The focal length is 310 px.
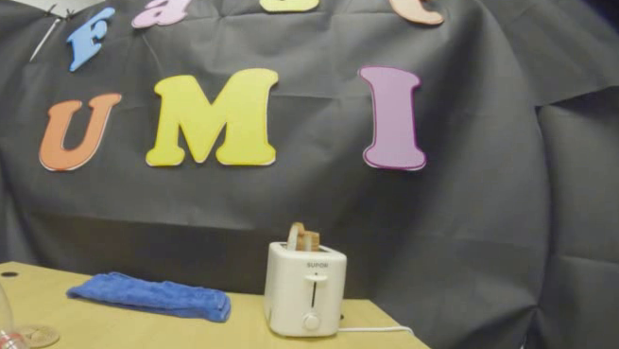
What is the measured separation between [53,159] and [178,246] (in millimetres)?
569

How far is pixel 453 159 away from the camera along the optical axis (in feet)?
2.247

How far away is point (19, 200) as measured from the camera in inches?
26.11

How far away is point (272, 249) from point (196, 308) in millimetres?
209

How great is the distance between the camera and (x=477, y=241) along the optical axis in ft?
2.114

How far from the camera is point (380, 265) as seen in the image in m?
0.692

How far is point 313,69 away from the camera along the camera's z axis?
2.556 ft

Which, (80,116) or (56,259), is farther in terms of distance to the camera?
(80,116)

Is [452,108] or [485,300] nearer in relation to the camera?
[485,300]

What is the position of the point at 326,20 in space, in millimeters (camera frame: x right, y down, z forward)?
(82, -550, 828)

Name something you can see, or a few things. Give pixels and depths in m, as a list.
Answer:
- round coaster [40, 336]: 0.239 m
- white toaster [304, 287]: 0.460 m
- blue cloth [151, 295]: 0.505 m

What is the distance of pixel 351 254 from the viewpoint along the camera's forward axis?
69.5 centimetres

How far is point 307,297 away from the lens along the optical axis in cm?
45.8

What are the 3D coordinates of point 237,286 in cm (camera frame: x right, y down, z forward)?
(-17.2, 30.8, 67.4)

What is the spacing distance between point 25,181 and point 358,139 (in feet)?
3.427

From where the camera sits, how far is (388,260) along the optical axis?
688 mm

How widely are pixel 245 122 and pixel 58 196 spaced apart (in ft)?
2.045

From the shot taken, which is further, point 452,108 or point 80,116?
point 80,116
